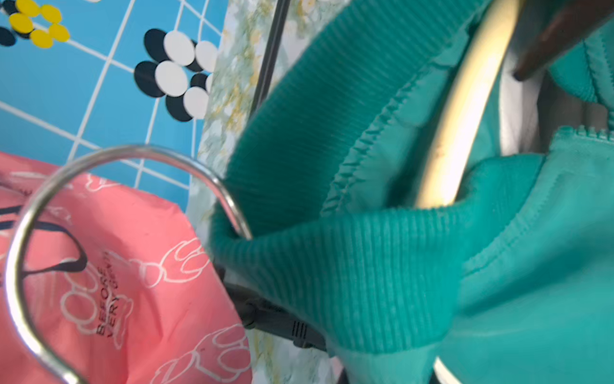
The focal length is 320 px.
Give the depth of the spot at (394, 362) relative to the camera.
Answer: 6.2 cm
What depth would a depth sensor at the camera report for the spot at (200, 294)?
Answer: 29.3 cm
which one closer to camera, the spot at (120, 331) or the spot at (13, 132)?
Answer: the spot at (120, 331)
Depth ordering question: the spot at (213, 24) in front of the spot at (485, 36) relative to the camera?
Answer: no
